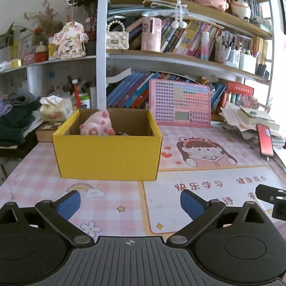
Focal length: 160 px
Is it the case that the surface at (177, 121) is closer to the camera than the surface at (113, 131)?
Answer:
no
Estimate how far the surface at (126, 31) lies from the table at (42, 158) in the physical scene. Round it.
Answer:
25 in
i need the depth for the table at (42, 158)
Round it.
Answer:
17 in
